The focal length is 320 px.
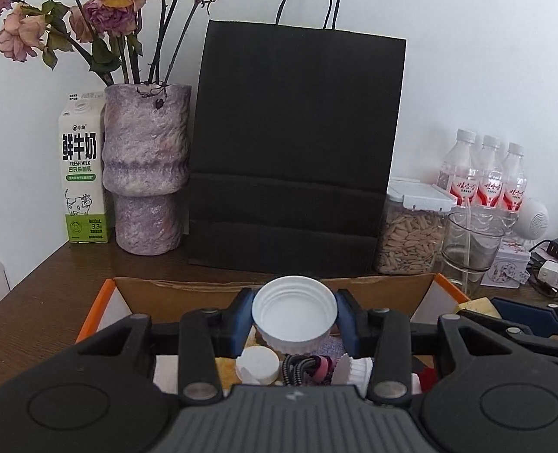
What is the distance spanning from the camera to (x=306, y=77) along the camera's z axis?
36.3cm

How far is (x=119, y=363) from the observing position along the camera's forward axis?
67mm

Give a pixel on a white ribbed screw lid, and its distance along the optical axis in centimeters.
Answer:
[293,308], 13.3 centimeters

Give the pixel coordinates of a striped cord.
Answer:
(298, 368)

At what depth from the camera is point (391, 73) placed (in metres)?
0.344

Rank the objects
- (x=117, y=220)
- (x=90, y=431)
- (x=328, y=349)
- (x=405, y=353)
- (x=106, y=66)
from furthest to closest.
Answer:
(x=117, y=220)
(x=106, y=66)
(x=328, y=349)
(x=405, y=353)
(x=90, y=431)

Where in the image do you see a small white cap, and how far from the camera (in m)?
[257,364], 0.199 m

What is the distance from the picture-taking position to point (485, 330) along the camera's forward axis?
82mm

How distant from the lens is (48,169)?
1.675ft

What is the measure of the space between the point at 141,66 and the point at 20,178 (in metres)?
0.409

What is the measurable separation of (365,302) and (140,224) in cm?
31.9

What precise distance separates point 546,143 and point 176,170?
694mm

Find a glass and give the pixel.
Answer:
(472, 247)

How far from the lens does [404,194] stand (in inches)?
16.15

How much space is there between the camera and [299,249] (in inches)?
17.15

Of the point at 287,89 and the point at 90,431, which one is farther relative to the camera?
the point at 287,89

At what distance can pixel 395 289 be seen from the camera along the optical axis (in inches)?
12.42

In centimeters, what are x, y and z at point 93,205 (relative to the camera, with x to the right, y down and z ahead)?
(-28.7, -3.0, 44.1)

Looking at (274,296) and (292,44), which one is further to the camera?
(292,44)

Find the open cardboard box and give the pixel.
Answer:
(195, 293)

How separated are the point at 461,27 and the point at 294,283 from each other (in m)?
0.547

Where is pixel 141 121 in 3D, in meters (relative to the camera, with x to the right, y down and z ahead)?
(-0.174, -0.131, 0.367)

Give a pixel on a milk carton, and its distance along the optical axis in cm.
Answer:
(81, 169), 41.7 cm
